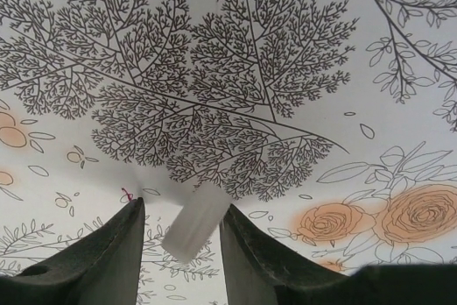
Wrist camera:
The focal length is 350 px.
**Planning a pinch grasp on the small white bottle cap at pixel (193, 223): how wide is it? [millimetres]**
15 mm

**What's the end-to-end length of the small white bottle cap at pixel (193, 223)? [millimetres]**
33 mm

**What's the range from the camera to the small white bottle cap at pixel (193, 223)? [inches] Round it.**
5 in

